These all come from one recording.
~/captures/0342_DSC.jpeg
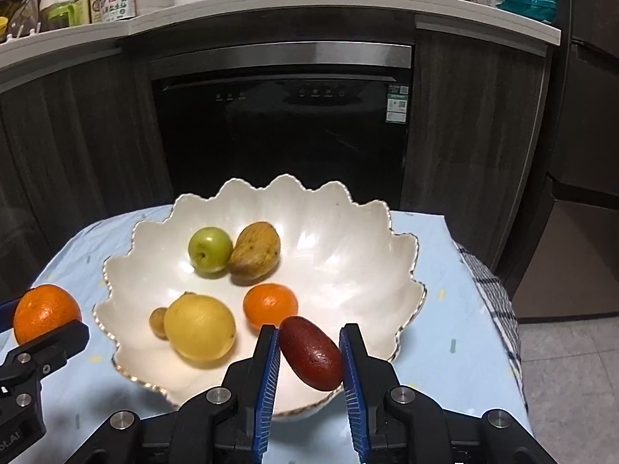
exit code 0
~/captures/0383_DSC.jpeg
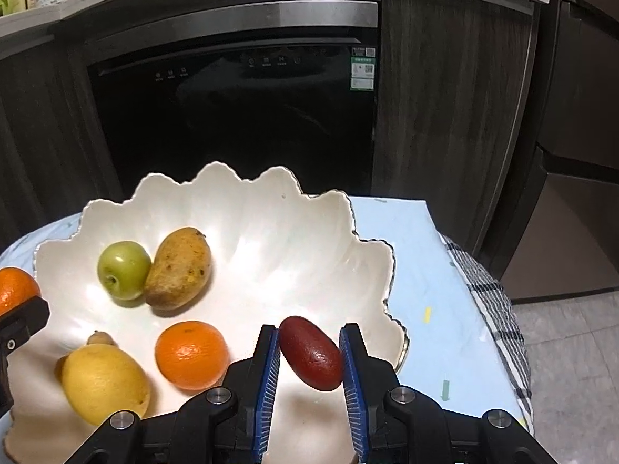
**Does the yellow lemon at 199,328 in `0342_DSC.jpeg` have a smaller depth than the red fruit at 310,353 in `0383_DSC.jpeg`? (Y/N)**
N

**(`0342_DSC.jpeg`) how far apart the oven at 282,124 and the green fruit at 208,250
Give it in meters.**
0.464 m

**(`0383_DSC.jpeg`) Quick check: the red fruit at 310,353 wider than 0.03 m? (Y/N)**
N

